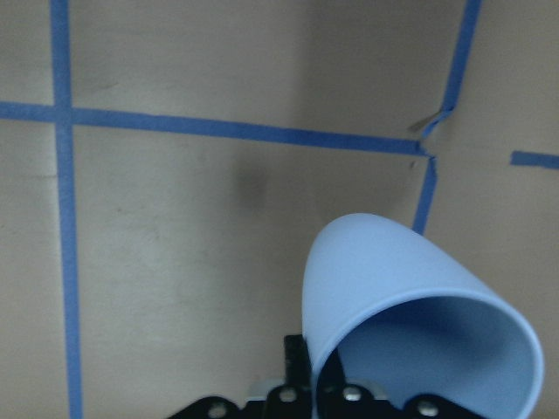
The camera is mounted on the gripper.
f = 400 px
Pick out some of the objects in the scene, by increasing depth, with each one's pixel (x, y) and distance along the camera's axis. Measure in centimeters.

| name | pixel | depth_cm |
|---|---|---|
| blue tape strip | [59, 17] | 22.3 |
| blue tape strip | [8, 110] | 23.5 |
| blue tape strip | [87, 117] | 24.2 |
| blue tape strip | [425, 133] | 27.1 |
| blue tape strip | [426, 196] | 28.7 |
| blue tape strip | [546, 161] | 28.8 |

